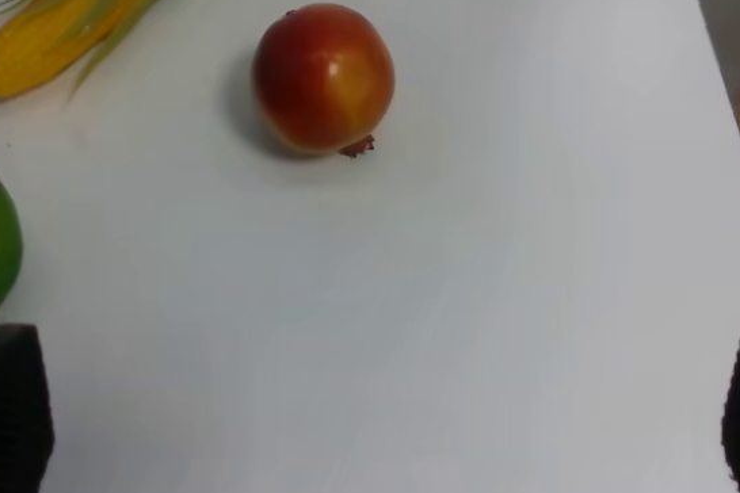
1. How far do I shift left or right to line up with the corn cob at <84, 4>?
Roughly 15.9 centimeters left for the corn cob at <84, 4>.
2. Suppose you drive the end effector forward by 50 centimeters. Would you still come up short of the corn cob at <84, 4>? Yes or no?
no
